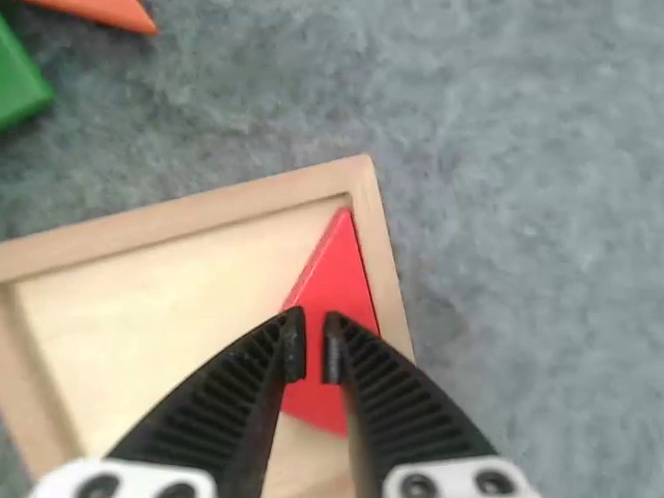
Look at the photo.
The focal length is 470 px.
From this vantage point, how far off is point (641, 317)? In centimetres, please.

Point (641, 317) sits about 19.9 centimetres away.

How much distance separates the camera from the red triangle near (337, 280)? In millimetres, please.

149 millimetres or so.

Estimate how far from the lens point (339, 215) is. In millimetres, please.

The depth is 149 millimetres.

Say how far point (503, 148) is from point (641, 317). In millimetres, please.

Close to 100 millimetres.

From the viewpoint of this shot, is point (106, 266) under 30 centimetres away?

Yes

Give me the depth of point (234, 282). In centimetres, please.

It's about 14.5 centimetres away.

